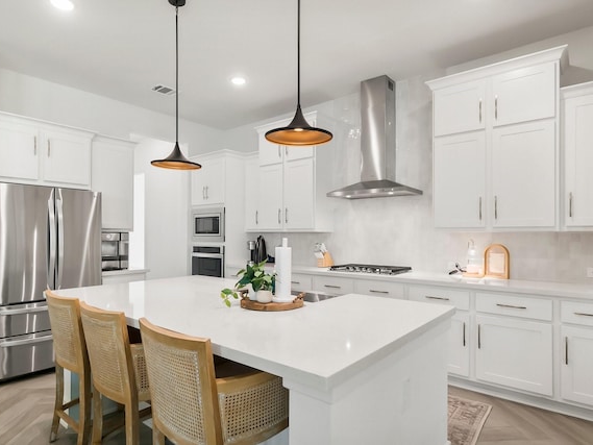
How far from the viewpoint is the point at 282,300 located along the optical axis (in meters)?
2.02

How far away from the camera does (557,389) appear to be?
105 inches

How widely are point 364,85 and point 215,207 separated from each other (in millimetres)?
2430

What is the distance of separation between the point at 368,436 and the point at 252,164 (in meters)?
4.12

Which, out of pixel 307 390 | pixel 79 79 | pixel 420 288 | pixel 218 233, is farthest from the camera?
pixel 218 233

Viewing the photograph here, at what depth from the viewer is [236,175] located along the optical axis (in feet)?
16.6

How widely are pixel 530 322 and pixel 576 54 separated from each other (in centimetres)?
219

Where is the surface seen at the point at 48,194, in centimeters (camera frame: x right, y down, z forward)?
(-228, -26, 353)

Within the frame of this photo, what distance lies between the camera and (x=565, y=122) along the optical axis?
2797 mm

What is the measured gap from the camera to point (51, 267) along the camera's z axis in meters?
3.53

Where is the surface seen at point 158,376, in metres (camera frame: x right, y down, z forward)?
(-0.51, 0.58, 1.42)

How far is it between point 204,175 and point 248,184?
644mm

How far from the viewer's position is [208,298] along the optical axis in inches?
90.5

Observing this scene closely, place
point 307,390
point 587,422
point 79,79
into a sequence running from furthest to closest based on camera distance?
point 79,79 > point 587,422 > point 307,390

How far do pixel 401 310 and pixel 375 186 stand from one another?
2.10m

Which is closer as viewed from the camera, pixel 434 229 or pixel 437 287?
pixel 437 287

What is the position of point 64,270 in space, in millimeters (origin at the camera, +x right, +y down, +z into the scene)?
(-2193, 453, 3614)

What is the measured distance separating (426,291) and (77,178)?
3580mm

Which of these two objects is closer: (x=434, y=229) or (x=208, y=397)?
(x=208, y=397)

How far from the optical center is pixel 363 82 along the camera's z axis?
4.08 metres

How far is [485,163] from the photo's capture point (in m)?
3.12

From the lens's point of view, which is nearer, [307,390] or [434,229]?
[307,390]

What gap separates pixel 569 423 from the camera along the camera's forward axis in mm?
2545
